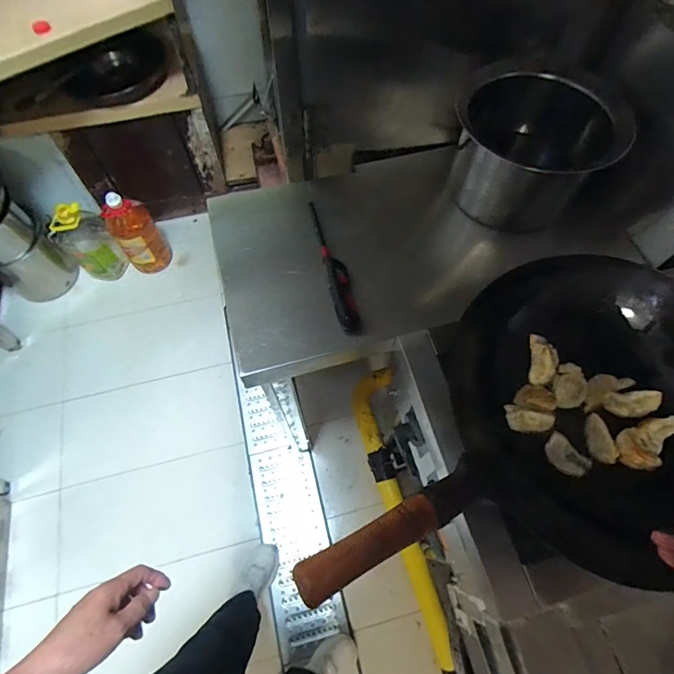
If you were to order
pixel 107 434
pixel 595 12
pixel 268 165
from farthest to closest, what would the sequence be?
1. pixel 268 165
2. pixel 107 434
3. pixel 595 12

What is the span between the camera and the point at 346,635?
1.126 m

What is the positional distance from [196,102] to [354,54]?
844 mm

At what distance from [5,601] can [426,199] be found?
5.069 ft

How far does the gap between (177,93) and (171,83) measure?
0.105 feet

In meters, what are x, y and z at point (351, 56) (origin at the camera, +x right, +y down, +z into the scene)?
(0.025, -0.476, 0.700)

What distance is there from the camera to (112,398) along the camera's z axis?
144.7 centimetres

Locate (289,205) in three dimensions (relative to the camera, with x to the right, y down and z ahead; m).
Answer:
(-0.090, -0.248, 0.778)

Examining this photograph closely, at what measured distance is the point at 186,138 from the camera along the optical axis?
142.4 centimetres

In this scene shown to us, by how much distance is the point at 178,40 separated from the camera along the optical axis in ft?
3.953

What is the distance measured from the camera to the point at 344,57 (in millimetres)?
696

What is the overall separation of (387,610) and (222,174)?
5.277 ft

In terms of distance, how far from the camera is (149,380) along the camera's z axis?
1.506 metres

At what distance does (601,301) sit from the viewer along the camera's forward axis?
544mm

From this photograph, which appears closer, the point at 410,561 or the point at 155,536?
the point at 410,561

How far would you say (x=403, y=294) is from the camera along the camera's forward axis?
0.880 meters

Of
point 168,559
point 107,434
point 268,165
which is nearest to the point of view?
point 168,559

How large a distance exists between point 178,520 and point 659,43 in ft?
5.270

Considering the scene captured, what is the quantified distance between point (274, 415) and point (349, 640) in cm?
66.4

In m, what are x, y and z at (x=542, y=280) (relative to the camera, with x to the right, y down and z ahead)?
(0.278, -0.076, 0.555)

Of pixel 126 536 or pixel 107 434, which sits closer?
pixel 126 536

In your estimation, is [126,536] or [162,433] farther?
[162,433]

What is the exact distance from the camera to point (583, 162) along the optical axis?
71.6 centimetres
